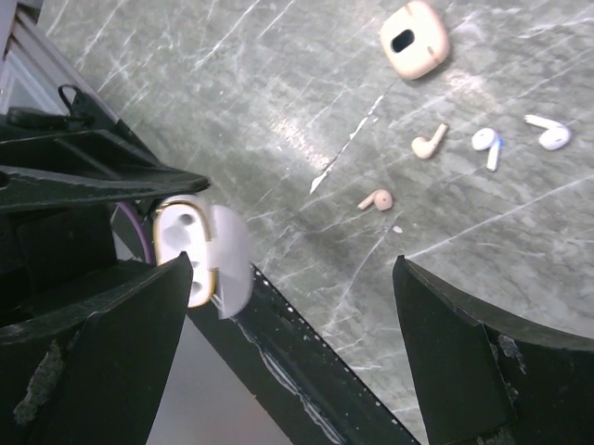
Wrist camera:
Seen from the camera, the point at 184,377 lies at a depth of 0.469 m.
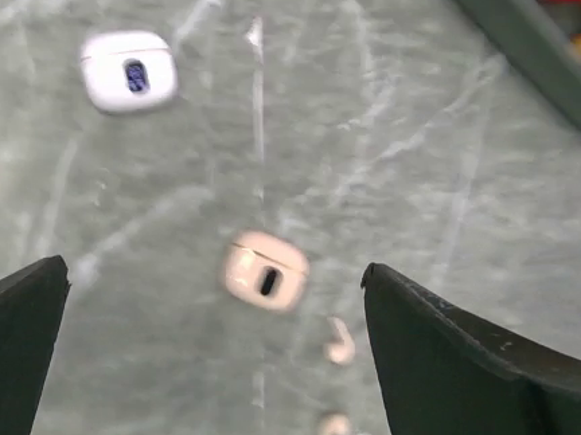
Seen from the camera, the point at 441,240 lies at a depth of 0.431 m.
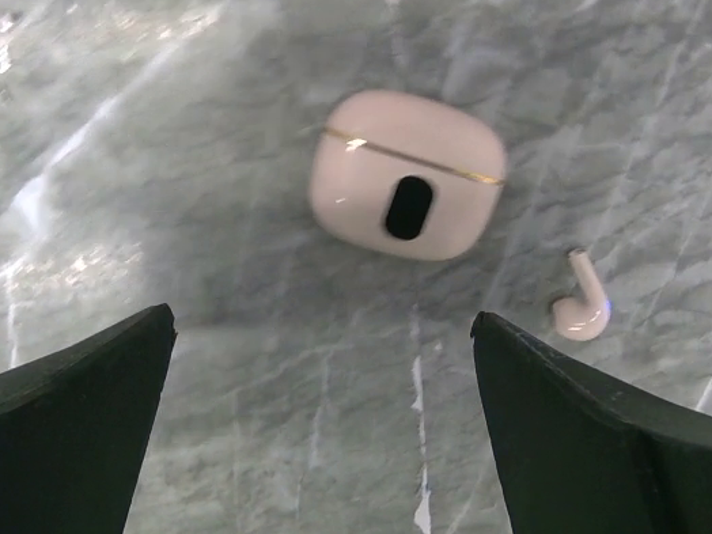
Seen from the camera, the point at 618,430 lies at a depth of 0.072 m.
